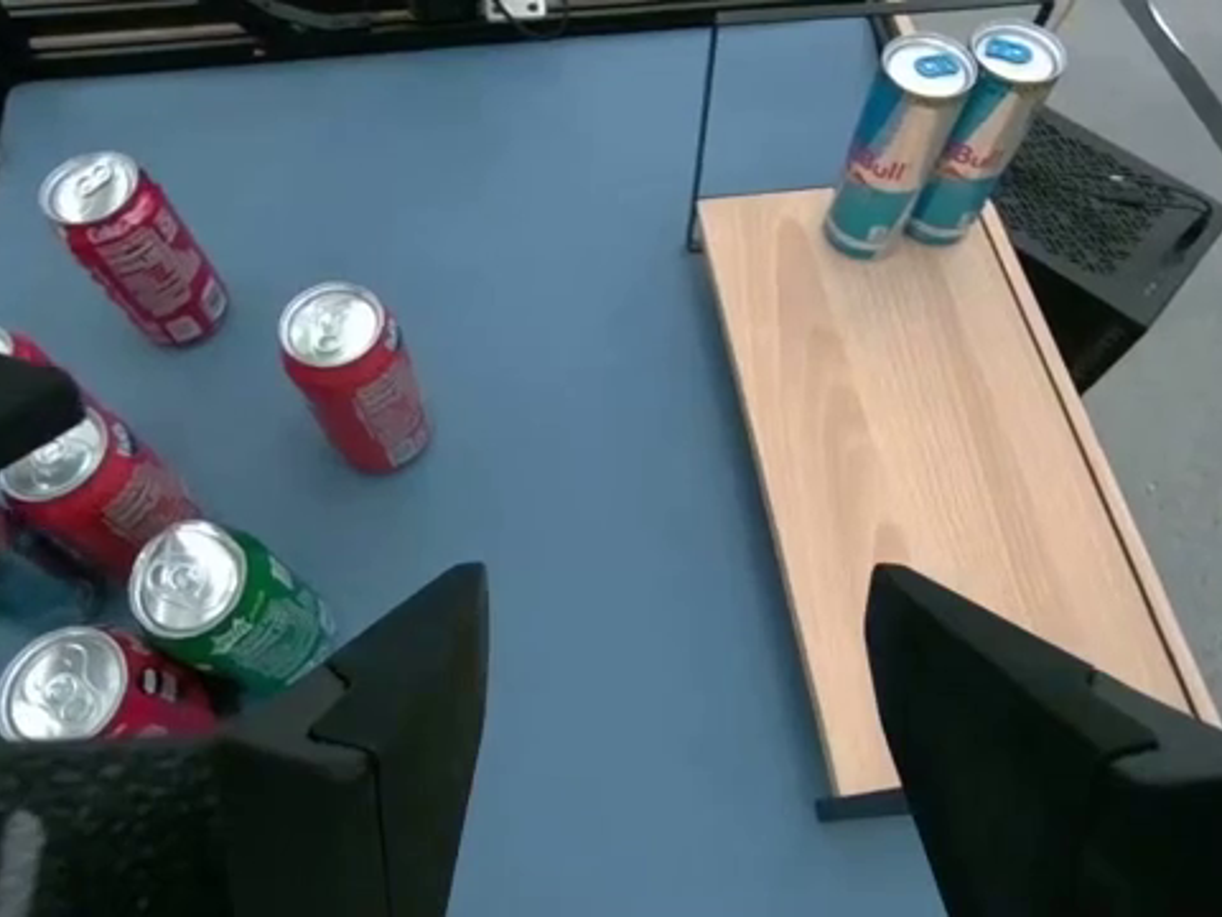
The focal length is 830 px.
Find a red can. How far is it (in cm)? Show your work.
Location: (105, 205)
Edges: (95, 277), (179, 220)
Apparent span = sqrt((179 - 95)**2 + (277 - 220)**2) = 102 px
Physical span ~ 6.0 cm
Depth = focal length * physical span / apparent span = 830 * 6.0 / 102 = 48.8 cm
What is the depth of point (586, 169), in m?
0.648
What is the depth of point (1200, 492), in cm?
146.6
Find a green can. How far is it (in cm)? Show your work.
Location: (230, 612)
Edges: (183, 660), (275, 559)
Apparent span = sqrt((275 - 183)**2 + (660 - 559)**2) = 137 px
Physical span ~ 5.8 cm
Depth = focal length * physical span / apparent span = 830 * 5.8 / 137 = 35.1 cm
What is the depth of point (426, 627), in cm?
8.1
